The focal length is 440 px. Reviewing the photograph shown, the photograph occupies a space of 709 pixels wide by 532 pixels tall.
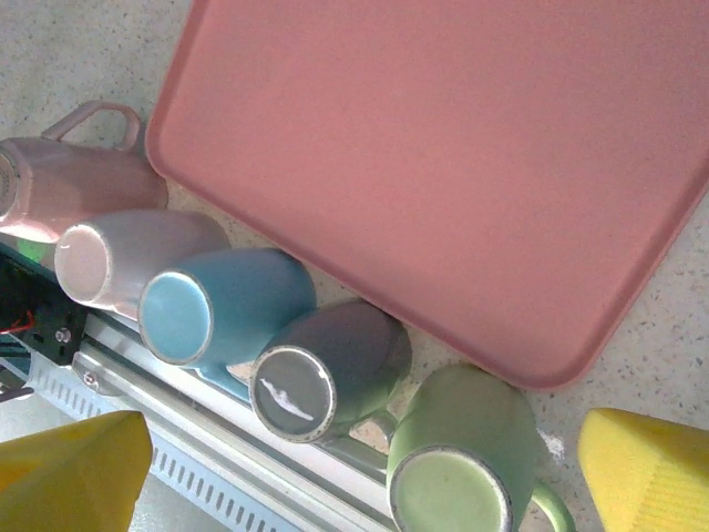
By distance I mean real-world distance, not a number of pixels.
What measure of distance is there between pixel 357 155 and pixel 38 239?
0.245 metres

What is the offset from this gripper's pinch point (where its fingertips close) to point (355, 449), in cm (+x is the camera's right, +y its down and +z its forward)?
(-0.2, 6.8, 15.6)

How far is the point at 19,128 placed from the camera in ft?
1.455

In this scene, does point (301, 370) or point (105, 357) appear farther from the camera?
point (105, 357)

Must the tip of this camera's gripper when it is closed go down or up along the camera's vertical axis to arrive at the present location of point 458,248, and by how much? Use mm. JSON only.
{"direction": "up", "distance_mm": 49}

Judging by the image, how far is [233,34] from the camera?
342 mm

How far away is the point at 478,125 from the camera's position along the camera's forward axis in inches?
11.03

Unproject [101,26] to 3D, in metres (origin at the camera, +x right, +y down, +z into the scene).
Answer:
(-0.235, -0.225, 0.396)

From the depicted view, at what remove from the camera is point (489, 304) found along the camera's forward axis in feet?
0.931

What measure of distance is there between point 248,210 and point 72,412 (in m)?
0.296

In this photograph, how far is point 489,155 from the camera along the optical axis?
27.9 cm

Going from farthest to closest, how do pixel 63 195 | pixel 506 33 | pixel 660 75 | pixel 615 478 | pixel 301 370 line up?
pixel 63 195, pixel 506 33, pixel 660 75, pixel 301 370, pixel 615 478

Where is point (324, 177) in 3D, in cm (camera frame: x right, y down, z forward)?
(-2.4, -6.8, 32.1)

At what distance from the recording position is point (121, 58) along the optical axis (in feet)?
1.276

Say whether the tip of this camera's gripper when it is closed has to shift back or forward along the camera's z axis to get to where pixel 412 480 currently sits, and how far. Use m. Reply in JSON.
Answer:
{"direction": "forward", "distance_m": 0.110}

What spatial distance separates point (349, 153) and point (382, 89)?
4.9 cm

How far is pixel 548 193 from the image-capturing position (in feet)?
0.878

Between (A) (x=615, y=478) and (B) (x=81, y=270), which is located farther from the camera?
(B) (x=81, y=270)

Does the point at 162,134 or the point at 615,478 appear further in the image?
the point at 162,134

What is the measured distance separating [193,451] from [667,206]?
1.317ft

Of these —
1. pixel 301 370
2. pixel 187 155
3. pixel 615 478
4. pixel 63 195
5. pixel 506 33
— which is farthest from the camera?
pixel 187 155

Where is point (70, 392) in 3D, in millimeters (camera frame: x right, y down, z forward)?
(-290, 124, 436)

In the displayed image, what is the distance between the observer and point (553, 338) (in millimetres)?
271

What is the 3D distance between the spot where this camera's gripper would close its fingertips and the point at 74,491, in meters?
0.053

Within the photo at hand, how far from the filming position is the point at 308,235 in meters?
0.328

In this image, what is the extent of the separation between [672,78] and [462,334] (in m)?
0.192

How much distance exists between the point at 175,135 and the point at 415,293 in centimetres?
24.4
